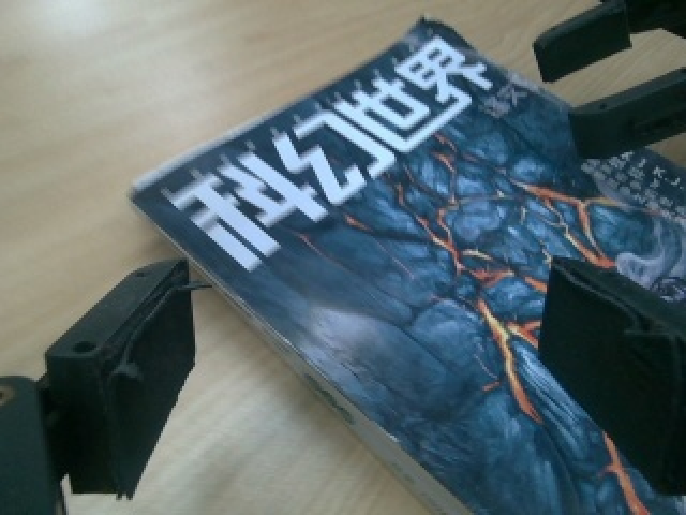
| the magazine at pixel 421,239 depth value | 0.163 meters |
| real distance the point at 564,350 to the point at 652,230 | 0.120 meters |
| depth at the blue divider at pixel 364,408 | Not in this picture |
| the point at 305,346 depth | 0.130 meters |
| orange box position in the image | Orange box not found |
